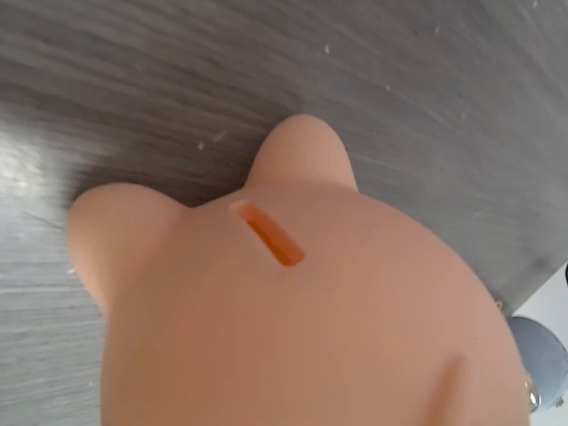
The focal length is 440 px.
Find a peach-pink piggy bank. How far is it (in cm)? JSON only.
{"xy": [316, 408], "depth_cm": 7.5}
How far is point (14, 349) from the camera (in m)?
0.139
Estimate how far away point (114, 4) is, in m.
0.091
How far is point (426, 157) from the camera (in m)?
0.197
